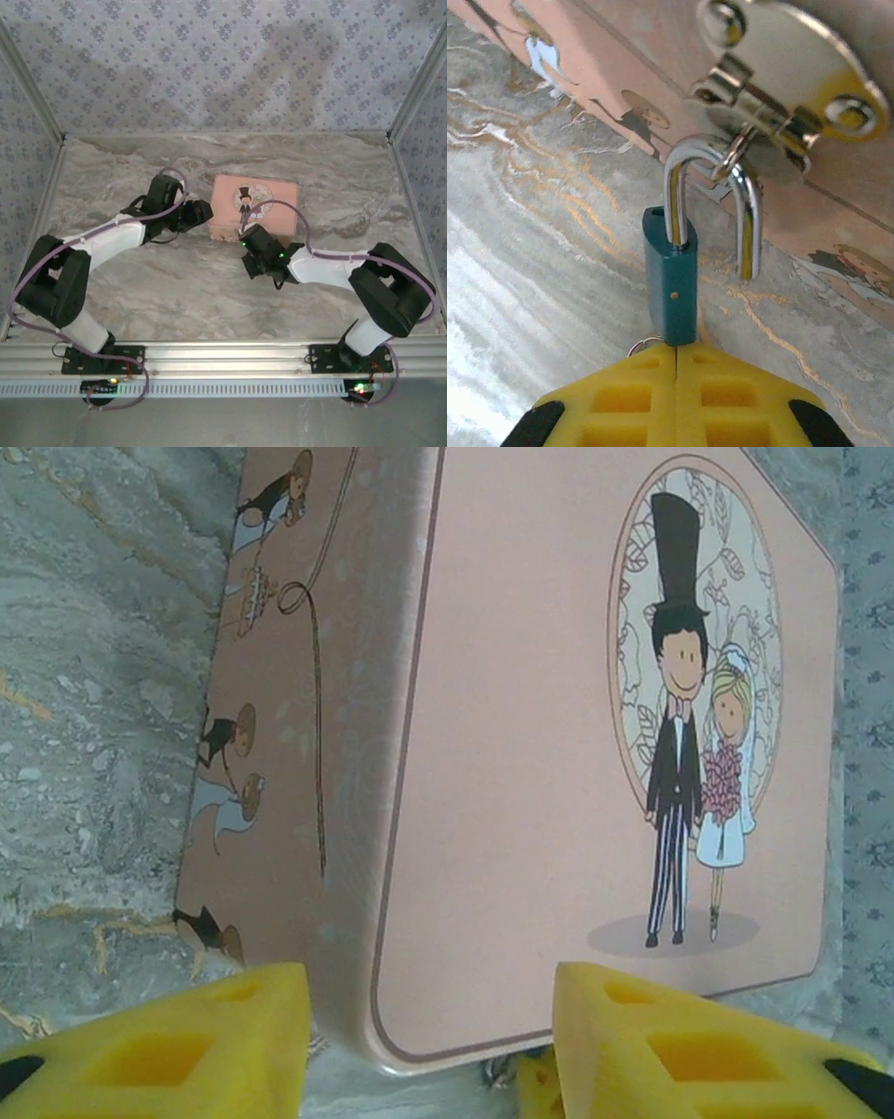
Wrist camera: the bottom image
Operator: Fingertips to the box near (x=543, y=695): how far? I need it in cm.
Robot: 6.6
